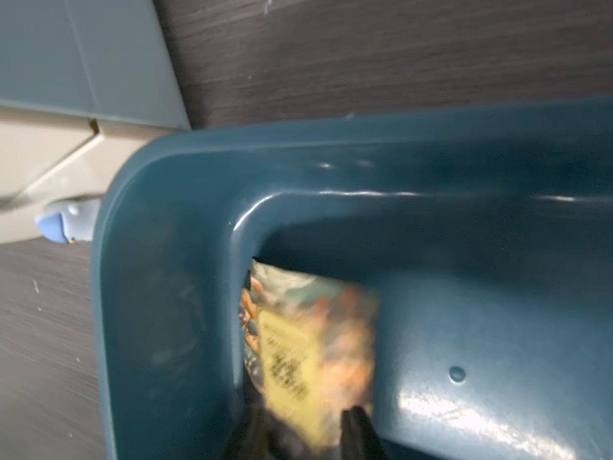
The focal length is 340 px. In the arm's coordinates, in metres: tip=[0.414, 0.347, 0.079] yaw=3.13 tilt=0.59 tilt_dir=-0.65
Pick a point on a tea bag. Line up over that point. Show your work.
Tea bag: at (313, 342)
Where the gripper would land: (346, 380)
Gap right in the image ≈ -0.010 m
Gap up in the image ≈ 0.012 m
Image right, in the arm's axes = (cos(yaw), sin(yaw)) = (cos(3.13), sin(3.13)) = (-1.000, 0.012)
Image up, in the arm's axes = (-sin(yaw), cos(yaw)) = (-0.012, -1.000)
Move = gap right · image right + gap up · image up = -0.010 · (-1.000, 0.012) + 0.012 · (-0.012, -1.000) = (0.010, -0.012) m
Target = tip + move = (0.414, 0.347) + (0.010, -0.012) = (0.424, 0.335) m
Distance to move = √(0.010² + (-0.012)²) = 0.016 m
Already lined up (within 0.02 m)? 0.016 < 0.02, so yes
